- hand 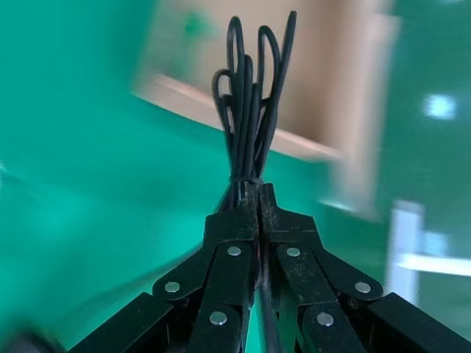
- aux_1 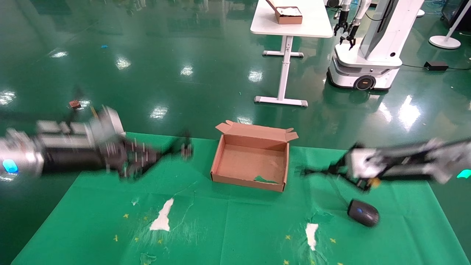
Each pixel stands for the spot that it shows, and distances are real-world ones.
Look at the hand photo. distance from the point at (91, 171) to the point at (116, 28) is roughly 11.4 centimeters
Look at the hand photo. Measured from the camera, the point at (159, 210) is 34.2 centimeters away.
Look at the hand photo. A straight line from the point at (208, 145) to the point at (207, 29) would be 10.4 centimeters long.
